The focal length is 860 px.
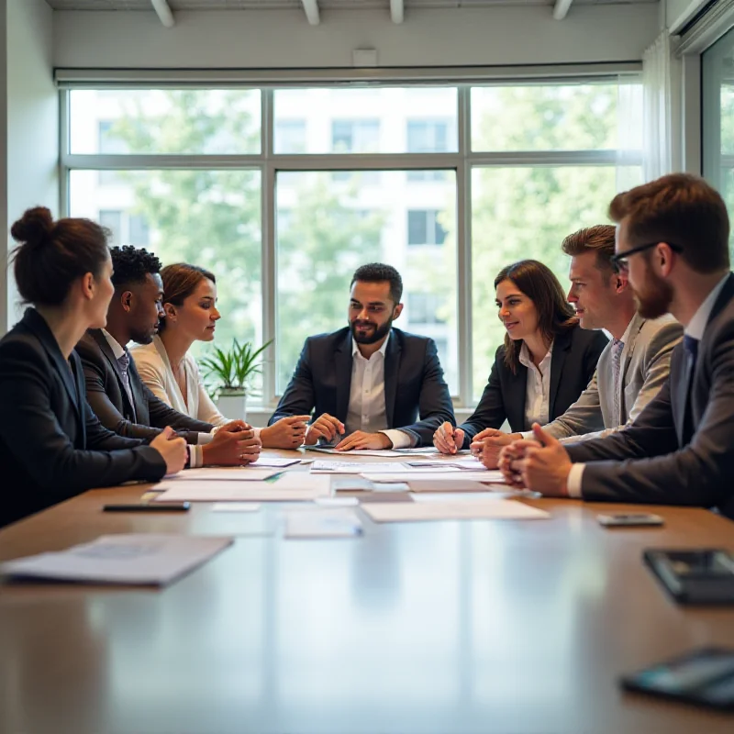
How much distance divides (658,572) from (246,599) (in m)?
0.53

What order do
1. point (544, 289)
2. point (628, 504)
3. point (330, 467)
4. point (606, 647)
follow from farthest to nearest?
point (544, 289) > point (330, 467) > point (628, 504) > point (606, 647)

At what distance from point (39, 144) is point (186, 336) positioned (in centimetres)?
306

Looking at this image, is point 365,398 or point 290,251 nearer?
point 365,398

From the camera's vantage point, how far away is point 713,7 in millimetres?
4926

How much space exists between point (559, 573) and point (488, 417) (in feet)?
8.21

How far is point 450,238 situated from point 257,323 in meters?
1.54

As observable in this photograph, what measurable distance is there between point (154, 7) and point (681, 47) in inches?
138

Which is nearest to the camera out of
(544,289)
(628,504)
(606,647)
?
(606,647)

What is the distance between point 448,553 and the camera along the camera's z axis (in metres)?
1.31

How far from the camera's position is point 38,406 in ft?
6.28

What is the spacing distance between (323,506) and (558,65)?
503 centimetres

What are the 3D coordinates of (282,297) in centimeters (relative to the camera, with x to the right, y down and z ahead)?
(-63, -51, 636)

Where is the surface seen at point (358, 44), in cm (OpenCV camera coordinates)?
(-6, -225, 601)

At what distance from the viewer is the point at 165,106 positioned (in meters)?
6.29

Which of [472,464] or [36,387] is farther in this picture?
[472,464]

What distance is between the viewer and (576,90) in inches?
242

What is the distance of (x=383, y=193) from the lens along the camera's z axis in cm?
630

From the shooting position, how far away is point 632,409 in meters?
2.50

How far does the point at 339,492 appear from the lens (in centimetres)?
196

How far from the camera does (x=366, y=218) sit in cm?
632

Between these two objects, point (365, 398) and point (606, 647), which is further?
point (365, 398)

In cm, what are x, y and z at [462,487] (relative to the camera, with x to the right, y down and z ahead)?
(23, 28, 202)
